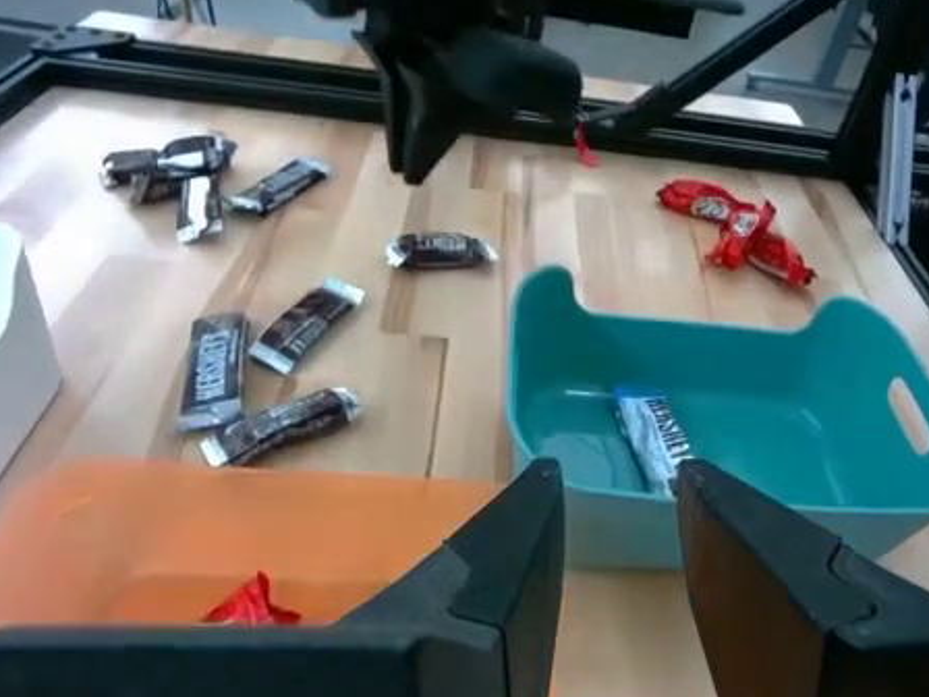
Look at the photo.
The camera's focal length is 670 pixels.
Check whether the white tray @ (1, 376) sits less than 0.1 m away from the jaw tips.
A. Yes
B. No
B. No
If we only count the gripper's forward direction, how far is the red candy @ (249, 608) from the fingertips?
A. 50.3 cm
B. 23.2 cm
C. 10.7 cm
C. 10.7 cm
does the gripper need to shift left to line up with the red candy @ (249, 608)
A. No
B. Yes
B. Yes
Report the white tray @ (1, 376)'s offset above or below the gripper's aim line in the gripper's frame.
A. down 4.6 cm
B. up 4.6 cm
A. down 4.6 cm
